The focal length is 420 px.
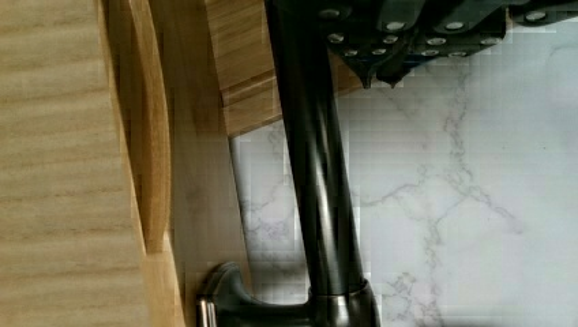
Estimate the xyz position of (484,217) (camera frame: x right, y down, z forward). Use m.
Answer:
(0.104, 0.032, 0.231)

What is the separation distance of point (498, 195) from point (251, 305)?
0.487 feet

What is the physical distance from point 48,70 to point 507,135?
25.3 centimetres

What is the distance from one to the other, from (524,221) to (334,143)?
0.441 ft

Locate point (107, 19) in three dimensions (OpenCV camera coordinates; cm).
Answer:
(-6.2, -4.6, 14.0)

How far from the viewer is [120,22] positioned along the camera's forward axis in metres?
0.145

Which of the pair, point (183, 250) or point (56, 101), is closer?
point (183, 250)

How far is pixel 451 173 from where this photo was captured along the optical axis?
0.761ft

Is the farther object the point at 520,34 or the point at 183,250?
the point at 520,34

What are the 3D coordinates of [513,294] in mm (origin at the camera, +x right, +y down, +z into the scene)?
(119, 75, 231)

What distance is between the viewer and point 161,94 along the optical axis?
0.503 ft

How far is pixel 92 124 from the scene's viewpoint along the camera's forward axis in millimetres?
232

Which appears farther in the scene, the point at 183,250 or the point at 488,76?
the point at 488,76

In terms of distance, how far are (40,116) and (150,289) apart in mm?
149

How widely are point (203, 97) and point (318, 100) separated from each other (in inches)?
2.61

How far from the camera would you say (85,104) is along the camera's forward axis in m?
0.231

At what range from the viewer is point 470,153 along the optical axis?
0.230 metres

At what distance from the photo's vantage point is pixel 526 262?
0.754 ft

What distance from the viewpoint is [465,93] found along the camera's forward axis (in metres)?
0.229

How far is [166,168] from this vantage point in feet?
0.482

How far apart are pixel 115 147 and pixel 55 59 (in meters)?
0.059
